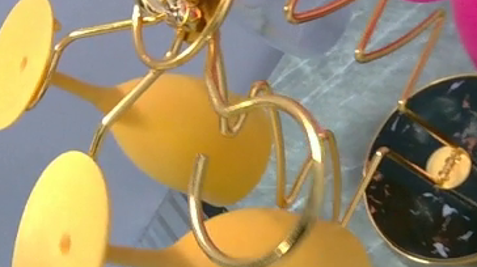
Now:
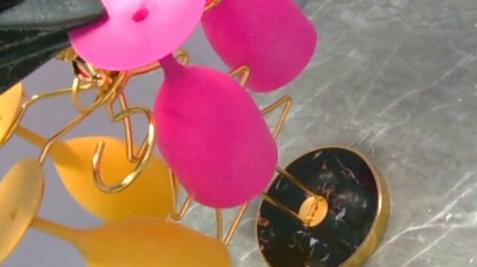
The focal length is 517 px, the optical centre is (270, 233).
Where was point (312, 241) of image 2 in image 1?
[446, 210]
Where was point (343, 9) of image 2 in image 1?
out of view
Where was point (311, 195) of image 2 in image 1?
[444, 145]
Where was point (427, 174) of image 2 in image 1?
out of view
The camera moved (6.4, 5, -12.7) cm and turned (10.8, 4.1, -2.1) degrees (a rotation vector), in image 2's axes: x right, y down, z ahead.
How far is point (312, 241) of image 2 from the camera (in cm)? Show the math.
In image 1: (446, 210)
Lens distortion: small
With the camera's turn undone = (446, 210) rotated by (-10.8, -4.1, 2.1) degrees = (406, 313)
Shift in x = 406 - 312 = 94 px
Pixels from centre = 406 - 270 = 136 px
Depth = (focal length * move right - pixels from centre * move ahead) / shift = (517 * 6.4 - 136 * (-12.7)) / 94 = (3308.8 - (-1727.2)) / 94 = 5036 / 94 = 53.6 cm
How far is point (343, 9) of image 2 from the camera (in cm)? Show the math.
In image 1: out of view, so can't triangulate
Depth ~ 65.9 cm
